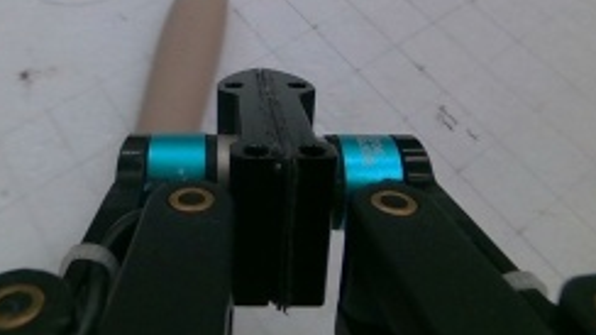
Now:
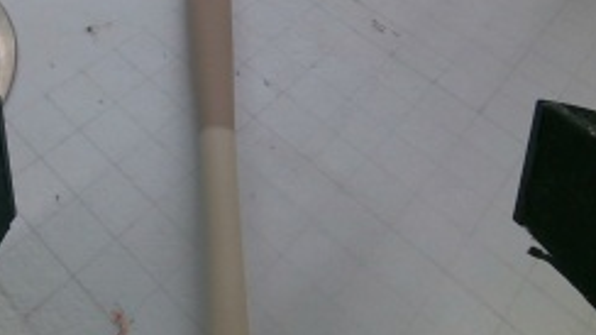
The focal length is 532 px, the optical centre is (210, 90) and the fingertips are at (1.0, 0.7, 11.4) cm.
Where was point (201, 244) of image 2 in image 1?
out of view
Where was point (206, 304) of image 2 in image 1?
out of view
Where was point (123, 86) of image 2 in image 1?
[41, 172]
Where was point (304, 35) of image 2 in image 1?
[325, 120]
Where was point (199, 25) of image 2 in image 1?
[163, 92]
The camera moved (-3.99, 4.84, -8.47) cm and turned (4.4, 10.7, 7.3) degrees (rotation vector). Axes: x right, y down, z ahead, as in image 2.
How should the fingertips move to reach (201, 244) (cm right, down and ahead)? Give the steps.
Same point in image 1: out of view, so can't triangulate
Estimated depth ≈ 19.6 cm
Right of the camera = (x - centre x) × depth / focal length = (201 - 210) × 19.6 / 532 = -0.3 cm
Down from the camera = (y - centre y) × depth / focal length = (244 - 90) × 19.6 / 532 = 5.7 cm
From the fingertips = (right, down, depth) - fingertips = (-0.3, 5.7, 19.6) - (1.0, 0.7, 11.4) = (-1.3, 5.0, 8.2) cm
Between the fingers? no
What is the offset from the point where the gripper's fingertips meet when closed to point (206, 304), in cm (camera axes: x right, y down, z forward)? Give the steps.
Same point in image 1: out of view, so can't triangulate
Estimated depth ≈ 18.3 cm
Right of the camera = (x - centre x) × depth / focal length = (206 - 210) × 18.3 / 532 = -0.1 cm
Down from the camera = (y - centre y) × depth / focal length = (304 - 90) × 18.3 / 532 = 7.4 cm
From the fingertips = (right, down, depth) - fingertips = (-0.1, 7.4, 18.3) - (1.0, 0.7, 11.4) = (-1.1, 6.7, 6.9) cm
Between the fingers? no
